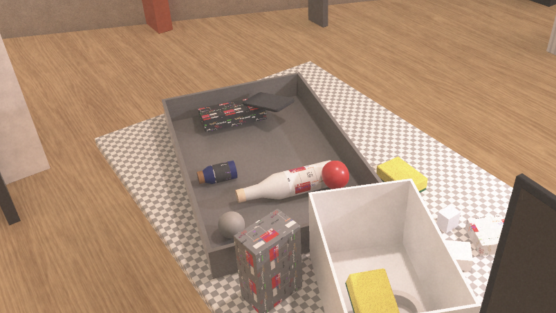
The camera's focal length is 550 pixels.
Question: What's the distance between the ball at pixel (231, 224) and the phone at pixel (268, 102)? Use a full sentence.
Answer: The phone at pixel (268, 102) lies at a distance from the ball at pixel (231, 224) of about 44 centimetres.

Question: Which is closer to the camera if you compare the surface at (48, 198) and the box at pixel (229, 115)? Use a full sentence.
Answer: Between the surface at (48, 198) and the box at pixel (229, 115), the one closer to the camera is the box at pixel (229, 115).

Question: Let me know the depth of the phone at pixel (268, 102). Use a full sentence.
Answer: In this image, the depth of the phone at pixel (268, 102) is roughly 147 centimetres.

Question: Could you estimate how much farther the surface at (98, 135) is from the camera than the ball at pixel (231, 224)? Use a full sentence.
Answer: The surface at (98, 135) sits deeper in the scene than the ball at pixel (231, 224), by 157 centimetres.

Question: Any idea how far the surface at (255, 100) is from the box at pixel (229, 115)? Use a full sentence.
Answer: Measured point to point, the surface at (255, 100) and the box at pixel (229, 115) are 9 centimetres apart.

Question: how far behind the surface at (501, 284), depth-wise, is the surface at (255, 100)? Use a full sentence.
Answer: The distance from the camera to the surface at (255, 100) minus the distance to the surface at (501, 284) comes out to 90 centimetres.

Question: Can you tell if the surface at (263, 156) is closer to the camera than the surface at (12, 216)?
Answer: Yep.

